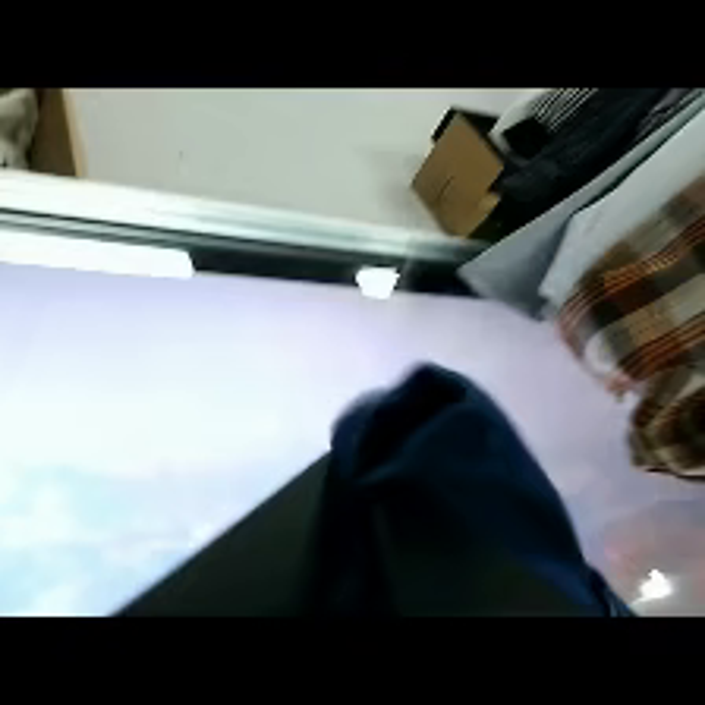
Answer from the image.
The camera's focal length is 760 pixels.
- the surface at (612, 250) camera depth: 91.1 cm
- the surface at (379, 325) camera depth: 85.1 cm
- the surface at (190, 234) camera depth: 80.1 cm
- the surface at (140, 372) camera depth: 64.9 cm
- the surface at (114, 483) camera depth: 56.9 cm
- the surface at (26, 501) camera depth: 52.8 cm
